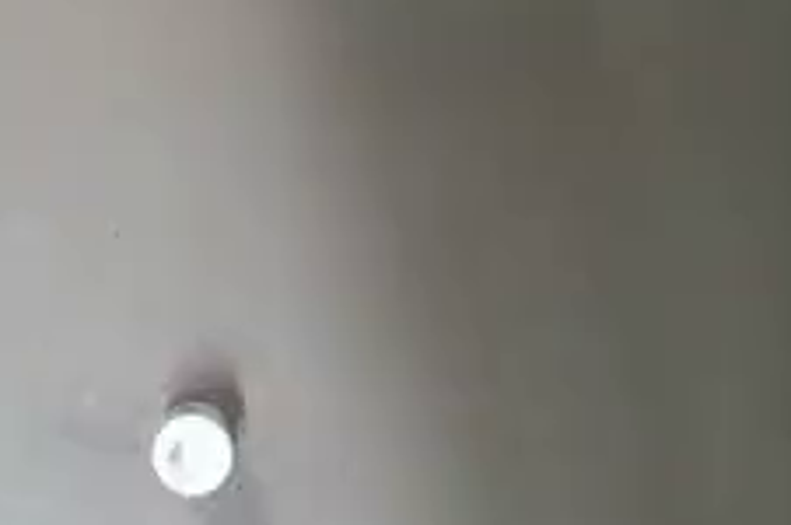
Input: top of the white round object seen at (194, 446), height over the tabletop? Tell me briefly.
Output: Its top is 2.1 inches up.
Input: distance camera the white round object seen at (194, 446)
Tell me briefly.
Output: It's 22.3 inches away.
